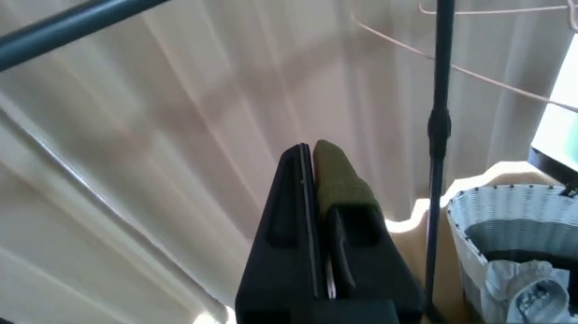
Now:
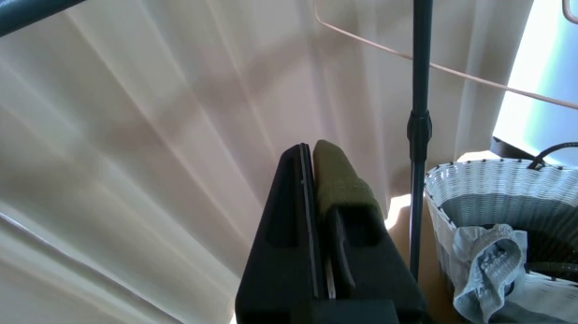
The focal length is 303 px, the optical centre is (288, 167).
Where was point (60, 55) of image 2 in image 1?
[132, 43]
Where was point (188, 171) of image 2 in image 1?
[225, 153]
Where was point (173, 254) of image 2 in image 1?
[204, 229]
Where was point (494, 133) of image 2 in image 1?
[532, 144]
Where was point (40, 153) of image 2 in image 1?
[106, 124]
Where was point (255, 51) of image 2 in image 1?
[294, 49]
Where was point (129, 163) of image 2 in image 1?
[176, 140]
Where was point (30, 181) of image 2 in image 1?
[96, 147]
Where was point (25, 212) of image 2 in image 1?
[90, 173]
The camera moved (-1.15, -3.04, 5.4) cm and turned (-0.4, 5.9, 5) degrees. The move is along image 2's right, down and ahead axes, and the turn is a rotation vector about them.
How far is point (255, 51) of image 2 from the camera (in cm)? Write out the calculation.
In image 1: (294, 49)
Lens distortion: small
Without the rotation = (294, 49) rotated by (0.4, -5.9, -5) degrees = (252, 47)
Shift in y = 47 − 51 = -4 px, too small to triangulate
Depth by eye ≈ 56.6 cm
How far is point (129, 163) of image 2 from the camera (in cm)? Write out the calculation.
In image 1: (176, 140)
Lens distortion: small
Without the rotation = (176, 140) rotated by (0.4, -5.9, -5) degrees = (137, 148)
Shift in y = 148 − 163 = -15 px
Pixels from centre = 148 − 167 = -19 px
Depth = (focal length × move down − pixels from centre × move ahead) ÷ shift = (303 × (-3.04) − (-19) × 5.4) ÷ (-15) = (-921.12 − (-102.6)) ÷ (-15) = -818.52 ÷ (-15) = 54.6 cm
